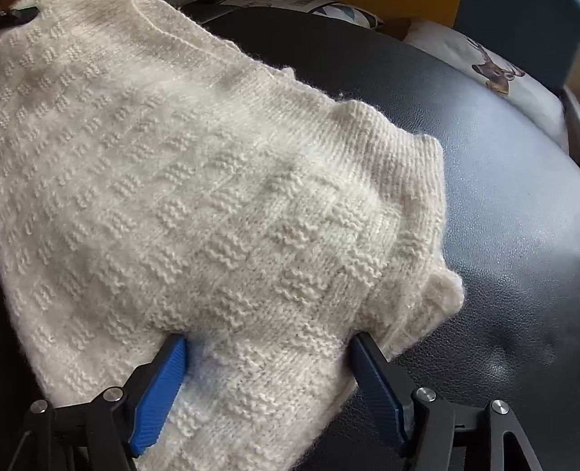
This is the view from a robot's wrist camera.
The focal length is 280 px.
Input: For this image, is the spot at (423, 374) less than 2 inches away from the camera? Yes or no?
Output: no
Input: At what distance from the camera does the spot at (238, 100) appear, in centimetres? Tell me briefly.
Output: From where the picture was taken, the spot at (238, 100) is about 14.9 centimetres away.
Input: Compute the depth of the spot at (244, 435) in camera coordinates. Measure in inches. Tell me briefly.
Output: The camera is separated from the spot at (244, 435) by 3.1 inches.
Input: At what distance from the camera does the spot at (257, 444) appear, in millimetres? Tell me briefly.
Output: From the viewpoint of this photo, the spot at (257, 444) is 79 millimetres away.
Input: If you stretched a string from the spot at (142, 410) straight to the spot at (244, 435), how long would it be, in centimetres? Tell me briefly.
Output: The 3D distance between the spot at (142, 410) and the spot at (244, 435) comes to 4.1 centimetres.
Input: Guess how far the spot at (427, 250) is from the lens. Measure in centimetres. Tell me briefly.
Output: Relative to the camera, the spot at (427, 250) sits at a depth of 11.0 centimetres.
